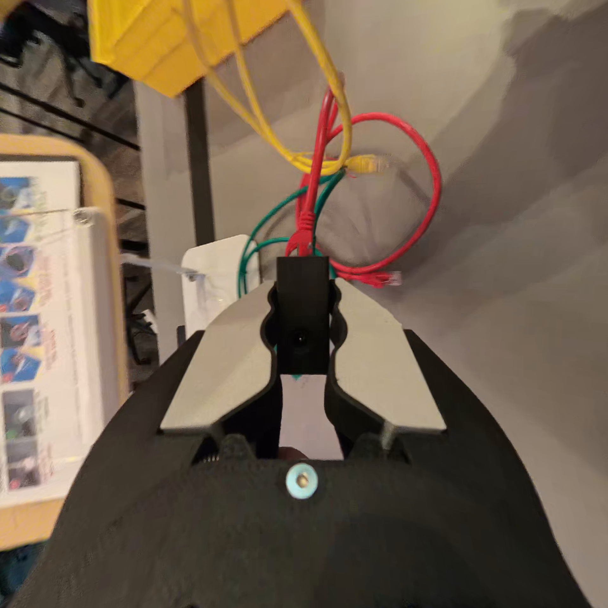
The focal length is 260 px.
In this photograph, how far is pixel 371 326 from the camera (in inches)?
3.70

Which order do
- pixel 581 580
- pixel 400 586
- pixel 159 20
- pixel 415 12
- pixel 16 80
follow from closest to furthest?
pixel 400 586
pixel 581 580
pixel 415 12
pixel 159 20
pixel 16 80

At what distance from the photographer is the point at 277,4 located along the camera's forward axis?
0.293 m

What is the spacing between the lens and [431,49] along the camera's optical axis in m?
0.227

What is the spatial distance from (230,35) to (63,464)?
50.1 centimetres

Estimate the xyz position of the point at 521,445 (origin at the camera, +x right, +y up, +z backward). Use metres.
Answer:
(0.176, -0.114, -0.207)

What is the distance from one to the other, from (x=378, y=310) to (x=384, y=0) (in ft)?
1.089

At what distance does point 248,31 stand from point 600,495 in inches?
22.67

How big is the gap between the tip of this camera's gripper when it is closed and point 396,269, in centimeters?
14.3

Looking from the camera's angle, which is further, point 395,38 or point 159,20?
point 159,20

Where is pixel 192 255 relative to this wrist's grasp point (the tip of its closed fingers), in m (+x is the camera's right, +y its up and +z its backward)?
(-0.181, 0.068, -0.269)

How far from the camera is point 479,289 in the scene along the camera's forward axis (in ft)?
0.711

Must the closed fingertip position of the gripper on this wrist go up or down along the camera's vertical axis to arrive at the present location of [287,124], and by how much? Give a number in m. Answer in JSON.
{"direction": "up", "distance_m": 0.208}

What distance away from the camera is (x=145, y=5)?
280 mm

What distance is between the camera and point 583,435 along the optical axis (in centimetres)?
18.8

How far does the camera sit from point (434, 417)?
0.210ft

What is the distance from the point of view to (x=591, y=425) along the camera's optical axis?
0.185 metres

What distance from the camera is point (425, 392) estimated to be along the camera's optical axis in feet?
0.230

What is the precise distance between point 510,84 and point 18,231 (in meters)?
0.415

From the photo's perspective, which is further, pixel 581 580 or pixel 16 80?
pixel 16 80

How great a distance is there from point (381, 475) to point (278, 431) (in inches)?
8.24

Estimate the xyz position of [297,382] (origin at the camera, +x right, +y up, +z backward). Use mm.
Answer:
(-8, -98, -319)

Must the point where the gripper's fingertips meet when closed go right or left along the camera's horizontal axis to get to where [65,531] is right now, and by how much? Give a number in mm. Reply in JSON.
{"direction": "left", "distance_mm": 43}

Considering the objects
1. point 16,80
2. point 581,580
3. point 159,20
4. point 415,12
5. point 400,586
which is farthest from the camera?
point 16,80

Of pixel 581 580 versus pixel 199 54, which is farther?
pixel 199 54

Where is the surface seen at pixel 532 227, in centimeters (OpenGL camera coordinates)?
(17.7, 5.9, -19.7)

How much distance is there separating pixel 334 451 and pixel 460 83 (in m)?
0.381
